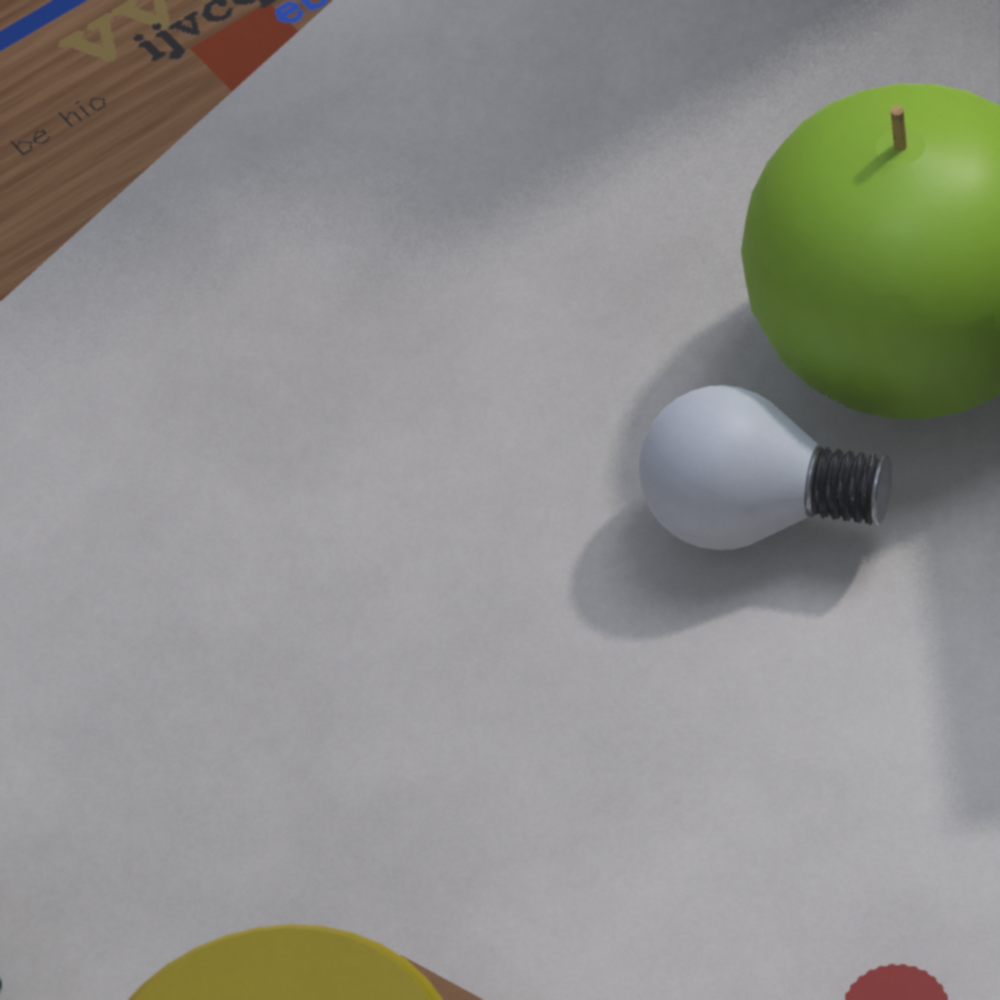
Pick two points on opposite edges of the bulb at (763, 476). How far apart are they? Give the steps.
Real size ≈ 2.7 cm
Edge pixels: (729, 549), (791, 420)
Apparent size = √((791 - 729)² + (549 - 420)²) = 143 px
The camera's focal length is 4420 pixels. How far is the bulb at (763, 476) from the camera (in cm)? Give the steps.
Depth = focal length × real size / apparent size = 4420 × 2.7 / 143 = 83.5 cm
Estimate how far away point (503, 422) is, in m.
0.890
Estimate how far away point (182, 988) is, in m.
0.647
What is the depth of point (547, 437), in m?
0.887
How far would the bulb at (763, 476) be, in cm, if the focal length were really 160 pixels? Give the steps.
Depth = focal length × real size / apparent size = 160 × 2.7 / 143 = 3.0 cm
